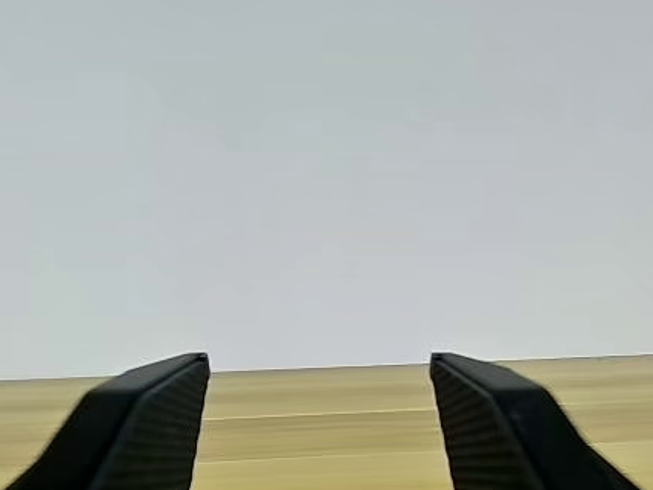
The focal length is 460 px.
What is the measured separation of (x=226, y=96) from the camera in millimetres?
652

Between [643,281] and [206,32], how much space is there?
0.691 metres

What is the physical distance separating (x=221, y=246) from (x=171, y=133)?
0.528 ft

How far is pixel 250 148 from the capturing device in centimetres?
65.7

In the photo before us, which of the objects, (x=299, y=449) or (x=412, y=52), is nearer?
(x=299, y=449)

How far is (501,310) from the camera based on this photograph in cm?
67.5

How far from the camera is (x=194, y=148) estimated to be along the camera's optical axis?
2.145ft

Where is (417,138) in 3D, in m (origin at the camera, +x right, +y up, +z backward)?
(0.123, 0.142, -0.663)

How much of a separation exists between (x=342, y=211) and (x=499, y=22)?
31.2cm

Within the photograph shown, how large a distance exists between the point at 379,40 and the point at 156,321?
48.6cm

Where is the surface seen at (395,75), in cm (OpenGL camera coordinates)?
(9.1, 21.9, -65.9)

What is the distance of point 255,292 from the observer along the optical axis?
0.663 m

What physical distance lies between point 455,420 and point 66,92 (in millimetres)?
707

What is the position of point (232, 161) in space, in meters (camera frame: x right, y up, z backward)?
(-0.128, 0.111, -0.656)

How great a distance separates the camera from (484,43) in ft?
2.168

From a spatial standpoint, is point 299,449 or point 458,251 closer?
point 299,449

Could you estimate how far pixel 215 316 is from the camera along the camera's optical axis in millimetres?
662

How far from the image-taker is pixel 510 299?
0.675 metres

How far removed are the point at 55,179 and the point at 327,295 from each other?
0.401 metres

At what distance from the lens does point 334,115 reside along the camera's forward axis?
65.9cm

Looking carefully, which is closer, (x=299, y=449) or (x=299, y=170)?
(x=299, y=449)
